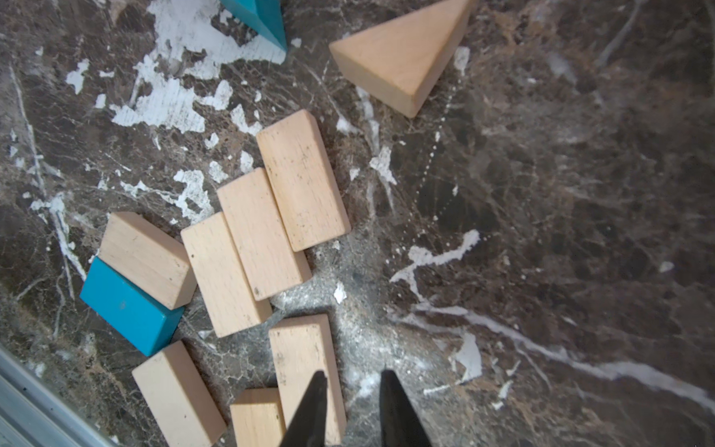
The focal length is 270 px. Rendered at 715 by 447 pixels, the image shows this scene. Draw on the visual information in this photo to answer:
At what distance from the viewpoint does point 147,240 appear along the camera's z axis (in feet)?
0.502

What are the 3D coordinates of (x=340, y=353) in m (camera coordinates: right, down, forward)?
(-0.010, 0.067, 0.149)

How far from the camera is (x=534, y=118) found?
0.413 feet

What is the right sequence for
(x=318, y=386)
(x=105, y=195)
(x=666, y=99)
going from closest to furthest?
(x=318, y=386) → (x=666, y=99) → (x=105, y=195)

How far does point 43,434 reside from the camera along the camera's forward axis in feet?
0.649

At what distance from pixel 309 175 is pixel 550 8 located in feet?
0.414

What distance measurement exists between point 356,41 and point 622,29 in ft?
0.366

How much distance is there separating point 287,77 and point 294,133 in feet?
0.118

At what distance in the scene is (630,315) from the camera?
0.122 metres

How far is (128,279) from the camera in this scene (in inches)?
6.27

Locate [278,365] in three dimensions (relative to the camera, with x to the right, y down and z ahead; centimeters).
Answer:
(-4.1, 7.0, 14.0)

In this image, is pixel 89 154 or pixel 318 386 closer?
pixel 318 386

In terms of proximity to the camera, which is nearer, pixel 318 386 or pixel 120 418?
pixel 318 386

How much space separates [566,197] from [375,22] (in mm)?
119

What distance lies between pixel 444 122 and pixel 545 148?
0.150 feet

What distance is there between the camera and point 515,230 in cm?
12.9

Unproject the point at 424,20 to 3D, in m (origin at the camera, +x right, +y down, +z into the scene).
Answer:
(0.025, -0.071, 0.105)

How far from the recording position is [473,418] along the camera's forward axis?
0.137 m

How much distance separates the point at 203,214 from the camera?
0.531 ft

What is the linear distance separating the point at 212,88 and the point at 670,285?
0.790ft

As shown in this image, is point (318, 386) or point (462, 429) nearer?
point (318, 386)

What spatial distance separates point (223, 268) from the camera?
14.4cm

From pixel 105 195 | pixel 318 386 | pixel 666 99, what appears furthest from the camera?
pixel 105 195
